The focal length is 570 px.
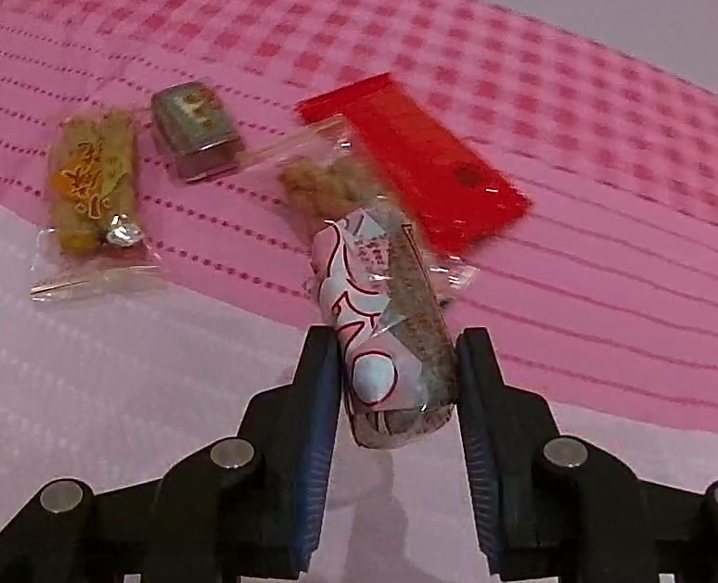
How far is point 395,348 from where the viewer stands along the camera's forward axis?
114mm

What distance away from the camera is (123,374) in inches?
7.66

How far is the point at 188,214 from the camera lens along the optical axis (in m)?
0.236

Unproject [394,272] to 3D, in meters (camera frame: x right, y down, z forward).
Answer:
(0.008, -0.004, 0.124)

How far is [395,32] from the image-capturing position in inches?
12.99

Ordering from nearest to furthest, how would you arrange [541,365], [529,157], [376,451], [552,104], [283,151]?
[376,451]
[541,365]
[283,151]
[529,157]
[552,104]

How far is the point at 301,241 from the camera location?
23.8 centimetres

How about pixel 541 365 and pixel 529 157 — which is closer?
pixel 541 365

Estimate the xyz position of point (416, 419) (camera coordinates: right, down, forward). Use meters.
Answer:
(0.011, 0.026, 0.112)

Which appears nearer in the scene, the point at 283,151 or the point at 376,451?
the point at 376,451

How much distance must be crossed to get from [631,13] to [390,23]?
0.598 ft

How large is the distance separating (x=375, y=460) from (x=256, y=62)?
0.719ft

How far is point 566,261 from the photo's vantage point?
0.253 meters

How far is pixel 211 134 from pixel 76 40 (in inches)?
5.43

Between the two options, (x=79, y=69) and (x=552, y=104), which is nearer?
(x=79, y=69)

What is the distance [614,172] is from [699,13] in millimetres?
171

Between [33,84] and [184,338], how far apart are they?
178 mm

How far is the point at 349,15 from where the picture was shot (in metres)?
0.334

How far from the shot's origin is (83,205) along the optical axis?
207mm

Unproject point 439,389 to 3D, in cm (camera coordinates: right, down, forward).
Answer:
(1.6, 2.0, 11.3)

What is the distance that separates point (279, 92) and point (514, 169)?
129 mm

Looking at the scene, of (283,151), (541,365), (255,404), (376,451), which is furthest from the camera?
(283,151)

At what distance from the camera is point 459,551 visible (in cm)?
18.1
